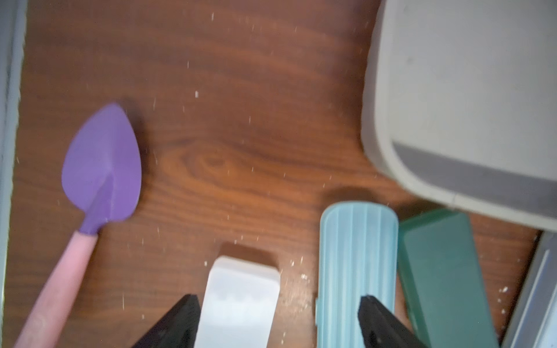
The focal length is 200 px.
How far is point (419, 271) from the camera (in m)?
0.195
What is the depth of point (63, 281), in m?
0.177
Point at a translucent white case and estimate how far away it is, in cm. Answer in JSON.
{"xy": [240, 301], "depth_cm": 18.6}
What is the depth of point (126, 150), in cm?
18.4
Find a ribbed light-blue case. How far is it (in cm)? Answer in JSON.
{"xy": [357, 271], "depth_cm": 19.6}
